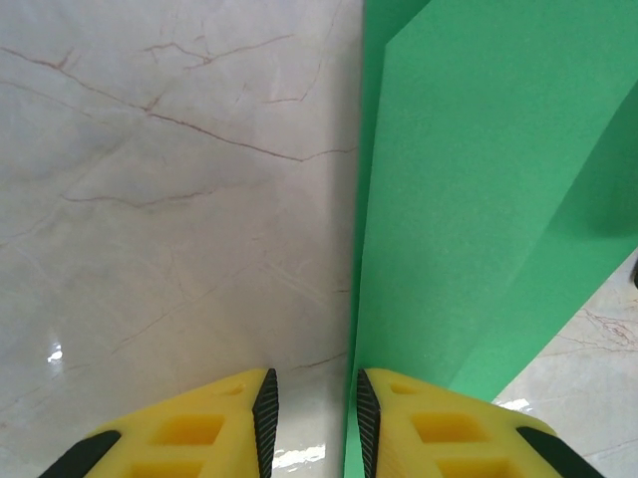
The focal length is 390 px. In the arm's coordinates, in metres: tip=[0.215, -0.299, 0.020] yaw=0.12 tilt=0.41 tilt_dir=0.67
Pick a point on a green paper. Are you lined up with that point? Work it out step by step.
Green paper: at (503, 199)
Going straight down, the gripper lands at: (310, 378)
Error right in the image ≈ 0.046 m
Error up in the image ≈ 0.043 m
Image right, in the arm's axes = (cos(yaw), sin(yaw)) = (cos(0.12), sin(0.12)) = (0.993, 0.120)
Image up, in the arm's axes = (-sin(yaw), cos(yaw)) = (-0.120, 0.993)
Move = error right × image right + error up × image up = 0.046 × (0.993, 0.120) + 0.043 × (-0.120, 0.993) = (0.041, 0.048) m
Goal = tip + move = (0.215, -0.299) + (0.041, 0.048) = (0.256, -0.251) m
Distance to move = √(0.041² + 0.048²) = 0.063 m
Lined up (within 0.02 m)? 0.063 ≥ 0.02, so no
